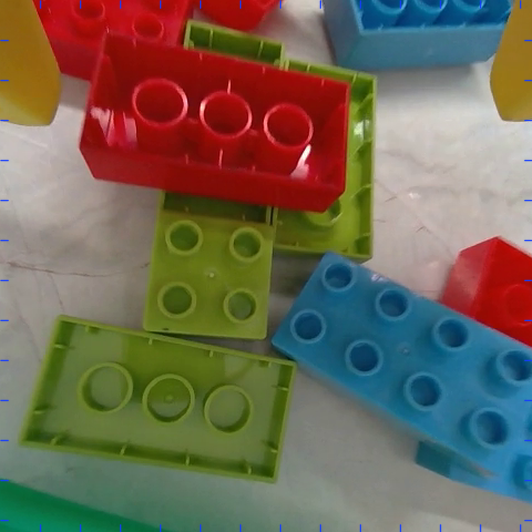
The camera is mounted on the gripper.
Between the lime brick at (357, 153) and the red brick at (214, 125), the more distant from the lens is the lime brick.
